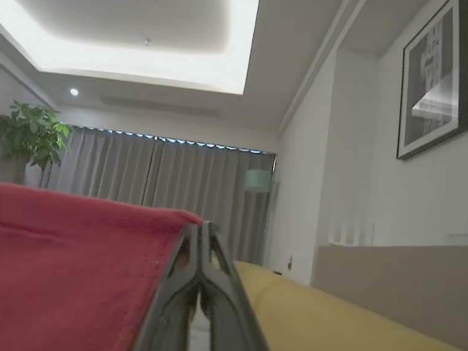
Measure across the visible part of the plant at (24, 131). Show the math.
Physical size ≈ 55.3 cm
Edge pixels: (19, 156), (31, 105)
Size in pixels = √((31 − 19)² + (156 − 105)²) = 52 px
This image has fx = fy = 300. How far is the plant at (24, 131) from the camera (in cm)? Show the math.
Distance = focal length × physical size / size in pixels = 300 × 55.3 / 52 = 319.0 cm
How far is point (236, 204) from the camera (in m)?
3.712
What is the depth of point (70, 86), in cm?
354.0
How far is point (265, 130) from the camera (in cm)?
377.4
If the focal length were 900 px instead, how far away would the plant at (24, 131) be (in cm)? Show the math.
Distance = focal length × physical size / size in pixels = 900 × 55.3 / 52 = 957.1 cm
